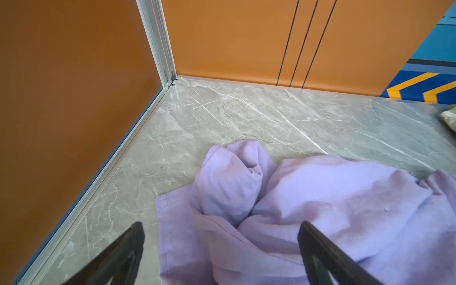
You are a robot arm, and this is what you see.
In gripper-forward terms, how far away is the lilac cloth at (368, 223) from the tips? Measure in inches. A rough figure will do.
Along the gripper's pointing direction, the lilac cloth at (368, 223) lies ahead of the fingertips by 2 inches.
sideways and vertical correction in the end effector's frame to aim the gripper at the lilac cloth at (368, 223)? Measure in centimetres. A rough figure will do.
To line the gripper up with the lilac cloth at (368, 223) in its own frame, it should move 16 centimetres to the right and 7 centimetres down.
